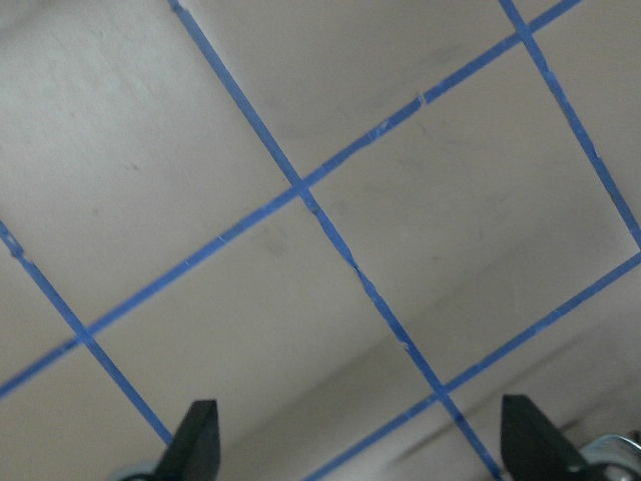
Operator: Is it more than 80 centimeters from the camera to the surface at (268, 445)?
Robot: No.
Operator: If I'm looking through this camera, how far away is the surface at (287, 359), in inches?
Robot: 17.2 inches.
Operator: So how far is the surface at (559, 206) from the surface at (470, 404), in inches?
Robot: 8.1 inches.
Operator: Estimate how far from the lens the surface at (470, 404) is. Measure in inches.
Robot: 17.8 inches.
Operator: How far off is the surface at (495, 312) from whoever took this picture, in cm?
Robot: 44.0 centimeters.
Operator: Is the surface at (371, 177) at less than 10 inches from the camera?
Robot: No.
